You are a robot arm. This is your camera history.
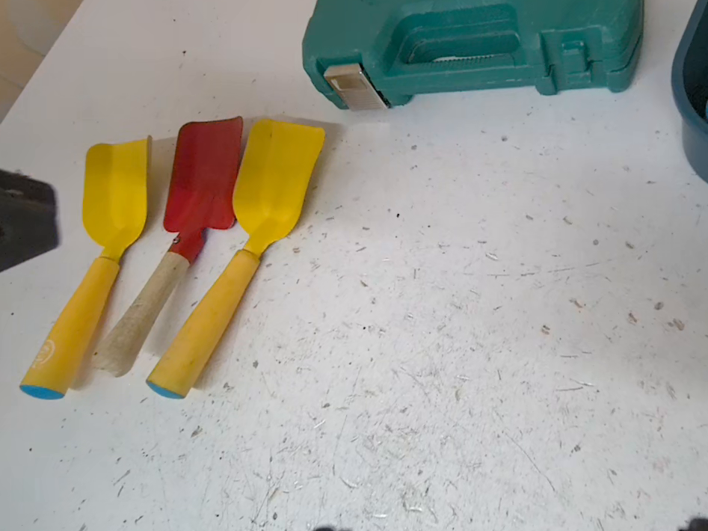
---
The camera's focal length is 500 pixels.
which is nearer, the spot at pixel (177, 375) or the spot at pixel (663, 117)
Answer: Pretty sure it's the spot at pixel (663, 117).
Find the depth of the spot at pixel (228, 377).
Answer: Estimated at 39.0 cm.
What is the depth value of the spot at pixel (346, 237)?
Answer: 38.5 cm or so.
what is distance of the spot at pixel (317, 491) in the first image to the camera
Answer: It's 32.4 cm away.
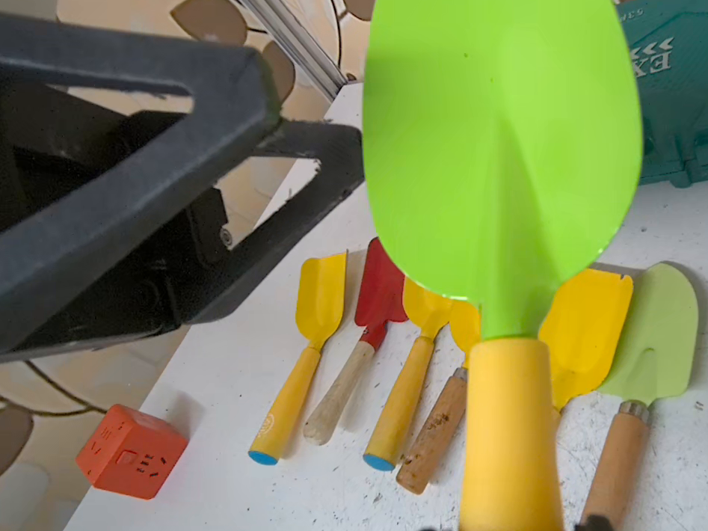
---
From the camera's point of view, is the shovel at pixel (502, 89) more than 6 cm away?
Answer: Yes.
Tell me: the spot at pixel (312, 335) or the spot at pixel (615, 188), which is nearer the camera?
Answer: The spot at pixel (615, 188) is nearer.
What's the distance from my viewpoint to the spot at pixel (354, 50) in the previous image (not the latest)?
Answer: Looks like 37.0 cm.
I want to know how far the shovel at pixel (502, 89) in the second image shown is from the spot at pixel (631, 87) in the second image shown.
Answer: 2.6 cm or so.
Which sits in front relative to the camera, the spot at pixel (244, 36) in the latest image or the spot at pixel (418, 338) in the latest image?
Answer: The nearer one is the spot at pixel (418, 338) in the latest image.
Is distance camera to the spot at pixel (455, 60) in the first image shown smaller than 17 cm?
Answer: No.
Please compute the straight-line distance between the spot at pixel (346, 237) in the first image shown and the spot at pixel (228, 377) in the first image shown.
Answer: Around 12.2 cm, point to point.
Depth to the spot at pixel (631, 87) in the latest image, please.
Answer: Roughly 8.5 cm from the viewpoint.
